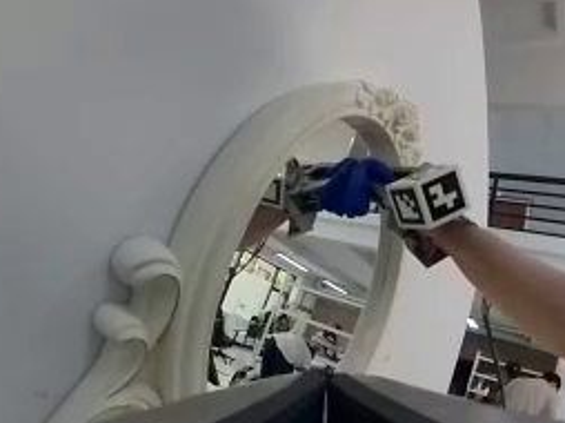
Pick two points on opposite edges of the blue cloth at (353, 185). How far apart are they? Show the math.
Physical size ~ 10.9 cm
Edge pixels: (333, 212), (372, 161)
Apparent size = sqrt((372 - 333)**2 + (212 - 161)**2) = 64 px
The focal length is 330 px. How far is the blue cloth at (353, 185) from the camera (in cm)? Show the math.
Depth = focal length * physical size / apparent size = 330 * 10.9 / 64 = 56.2 cm
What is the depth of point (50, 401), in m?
0.23
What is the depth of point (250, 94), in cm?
37.9
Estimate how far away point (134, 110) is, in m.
0.27
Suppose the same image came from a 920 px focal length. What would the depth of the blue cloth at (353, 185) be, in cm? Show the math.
Depth = focal length * physical size / apparent size = 920 * 10.9 / 64 = 156.7 cm
